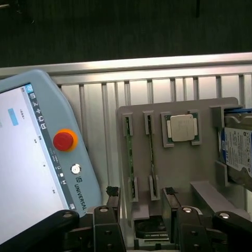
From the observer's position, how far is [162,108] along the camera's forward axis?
1.163 feet

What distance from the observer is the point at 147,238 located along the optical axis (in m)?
0.291

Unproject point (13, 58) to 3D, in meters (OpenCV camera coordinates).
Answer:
(-0.655, -0.391, 1.213)

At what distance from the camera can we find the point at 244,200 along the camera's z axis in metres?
0.363

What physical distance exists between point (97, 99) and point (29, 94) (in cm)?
11.0

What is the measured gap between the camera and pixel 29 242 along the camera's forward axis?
7.6 cm

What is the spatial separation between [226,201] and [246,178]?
0.039 meters

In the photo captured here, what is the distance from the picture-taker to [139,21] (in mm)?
1187

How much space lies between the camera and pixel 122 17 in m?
1.188

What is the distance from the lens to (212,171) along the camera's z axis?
354 millimetres

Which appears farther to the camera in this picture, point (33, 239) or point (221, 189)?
point (221, 189)

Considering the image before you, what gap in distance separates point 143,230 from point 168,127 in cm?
16.3

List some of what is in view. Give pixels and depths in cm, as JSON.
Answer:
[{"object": "hard drive", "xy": [248, 157], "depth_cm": 25.5}, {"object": "grey fixture", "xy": [175, 168], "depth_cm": 35.7}, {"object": "teach pendant", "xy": [13, 157], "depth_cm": 34.5}, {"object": "silver processor", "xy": [181, 127], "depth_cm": 34.0}]

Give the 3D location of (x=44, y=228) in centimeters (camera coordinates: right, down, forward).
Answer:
(-3.4, 4.2, 8.5)

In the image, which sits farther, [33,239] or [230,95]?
[230,95]

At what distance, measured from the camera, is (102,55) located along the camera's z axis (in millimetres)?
1198

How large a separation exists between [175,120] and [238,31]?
1.144m
